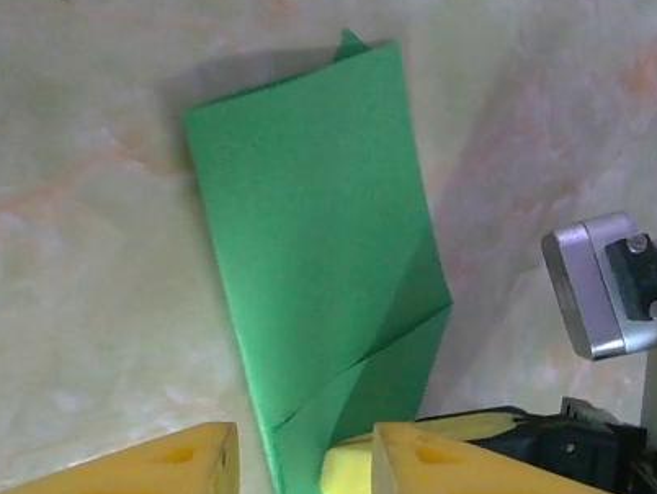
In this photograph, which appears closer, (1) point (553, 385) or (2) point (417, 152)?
(2) point (417, 152)

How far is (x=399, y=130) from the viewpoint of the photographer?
23.0cm

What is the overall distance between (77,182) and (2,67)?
0.105ft

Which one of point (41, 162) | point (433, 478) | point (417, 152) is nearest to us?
point (433, 478)

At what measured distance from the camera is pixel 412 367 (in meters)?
0.246

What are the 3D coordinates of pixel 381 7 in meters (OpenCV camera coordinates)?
(0.018, -0.084, 0.221)

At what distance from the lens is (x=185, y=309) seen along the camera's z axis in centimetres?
18.1

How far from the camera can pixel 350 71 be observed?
21.2 cm

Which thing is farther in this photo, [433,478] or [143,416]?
[143,416]

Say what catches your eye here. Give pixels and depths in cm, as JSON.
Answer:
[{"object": "paper", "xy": [314, 229], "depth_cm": 20.7}]

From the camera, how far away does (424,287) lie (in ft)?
0.809

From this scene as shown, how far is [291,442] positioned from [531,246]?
0.486 feet

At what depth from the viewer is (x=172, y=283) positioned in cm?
17.8

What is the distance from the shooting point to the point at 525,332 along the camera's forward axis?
0.972ft

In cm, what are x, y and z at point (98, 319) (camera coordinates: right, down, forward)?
(-6.0, 1.9, 16.5)

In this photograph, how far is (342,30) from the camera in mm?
210

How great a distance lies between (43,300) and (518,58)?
8.51 inches

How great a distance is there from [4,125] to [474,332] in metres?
0.196
